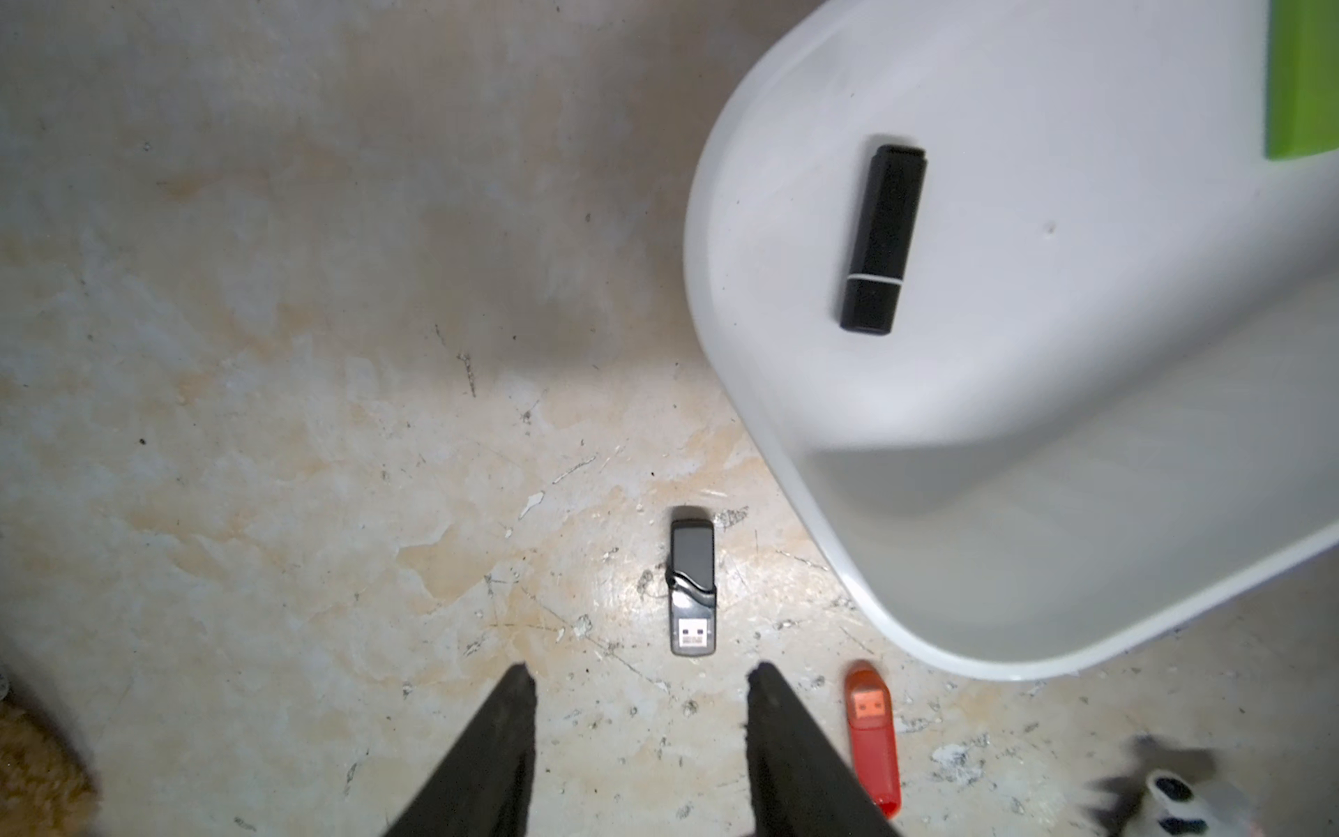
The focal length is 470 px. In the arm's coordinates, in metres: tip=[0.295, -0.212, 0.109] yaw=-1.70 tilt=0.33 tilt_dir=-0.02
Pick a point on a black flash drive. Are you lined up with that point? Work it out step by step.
Black flash drive: at (690, 570)
Where the gripper would land: (666, 515)
Offset right in the picture ≈ 0.010 m
Offset up in the picture ≈ -0.019 m
Picture right, in the arm's axes = (cos(yaw), sin(yaw)) = (cos(-1.70), sin(-1.70)) = (-0.129, -0.992)
Picture up, in the arm's axes = (-sin(yaw), cos(yaw)) = (0.992, -0.129)
Move = offset right × picture right + offset up × picture up = 0.010 × (-0.129, -0.992) + (-0.019) × (0.992, -0.129) = (-0.020, -0.007) m
Target = tip + move = (0.295, -0.212) + (-0.020, -0.007) = (0.275, -0.219) m
Length of the move = √((-0.020)² + (-0.007)²) = 0.021 m
Lined up (within 0.02 m)? 0.021 ≥ 0.02, so no
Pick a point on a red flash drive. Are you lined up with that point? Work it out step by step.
Red flash drive: at (867, 692)
Where the gripper would land: (666, 515)
Offset right in the picture ≈ 0.083 m
Offset up in the picture ≈ -0.069 m
Picture right, in the arm's axes = (cos(yaw), sin(yaw)) = (cos(-1.70), sin(-1.70)) = (-0.129, -0.992)
Picture up, in the arm's axes = (-sin(yaw), cos(yaw)) = (0.992, -0.129)
Move = offset right × picture right + offset up × picture up = 0.083 × (-0.129, -0.992) + (-0.069) × (0.992, -0.129) = (-0.079, -0.073) m
Target = tip + move = (0.295, -0.212) + (-0.079, -0.073) = (0.216, -0.285) m
Length of the move = √((-0.079)² + (-0.073)²) = 0.108 m
Lined up (within 0.02 m)? 0.108 ≥ 0.02, so no
